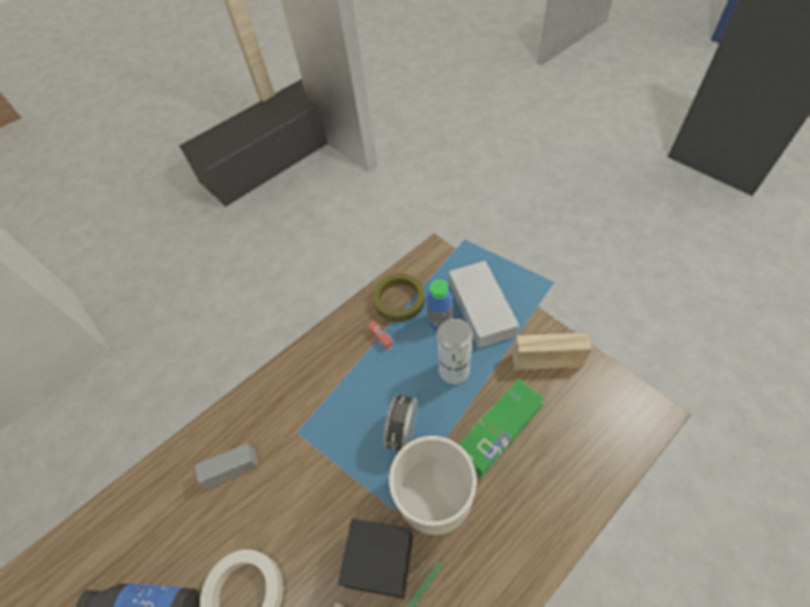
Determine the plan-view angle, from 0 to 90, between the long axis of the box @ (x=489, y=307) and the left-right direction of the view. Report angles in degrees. 73
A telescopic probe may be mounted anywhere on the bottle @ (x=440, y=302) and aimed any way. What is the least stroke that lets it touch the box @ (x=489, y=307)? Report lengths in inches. 1
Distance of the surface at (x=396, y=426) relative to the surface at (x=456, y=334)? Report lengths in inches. 6
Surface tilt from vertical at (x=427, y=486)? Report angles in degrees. 90
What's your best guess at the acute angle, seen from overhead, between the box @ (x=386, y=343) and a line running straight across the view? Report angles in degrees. 52
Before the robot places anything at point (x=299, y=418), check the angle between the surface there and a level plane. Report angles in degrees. 0
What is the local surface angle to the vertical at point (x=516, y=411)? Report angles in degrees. 90
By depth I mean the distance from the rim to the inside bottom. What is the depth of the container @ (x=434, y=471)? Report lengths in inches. 4
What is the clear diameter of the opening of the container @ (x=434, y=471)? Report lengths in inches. 4
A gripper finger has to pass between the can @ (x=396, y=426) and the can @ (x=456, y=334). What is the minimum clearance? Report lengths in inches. 3
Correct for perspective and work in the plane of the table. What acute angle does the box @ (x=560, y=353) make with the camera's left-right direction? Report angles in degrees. 0
